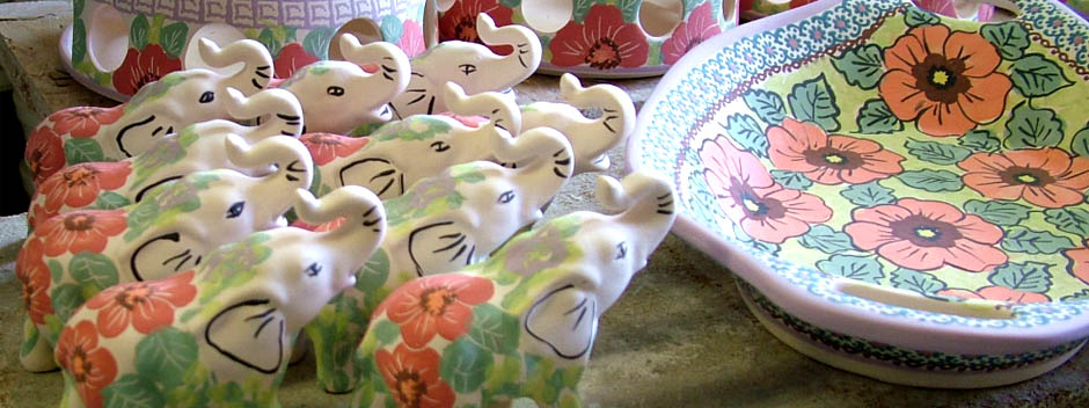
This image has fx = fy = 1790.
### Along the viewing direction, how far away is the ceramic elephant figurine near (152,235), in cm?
The ceramic elephant figurine near (152,235) sits about 64.6cm away.

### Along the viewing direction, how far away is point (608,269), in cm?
Point (608,269) sits about 62.2cm away.

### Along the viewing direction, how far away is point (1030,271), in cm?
Point (1030,271) sits about 81.0cm away.

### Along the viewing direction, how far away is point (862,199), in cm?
Point (862,199) sits about 87.9cm away.

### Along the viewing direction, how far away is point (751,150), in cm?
Point (751,150) sits about 89.8cm away.

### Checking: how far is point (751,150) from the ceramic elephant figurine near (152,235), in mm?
I get 354mm.

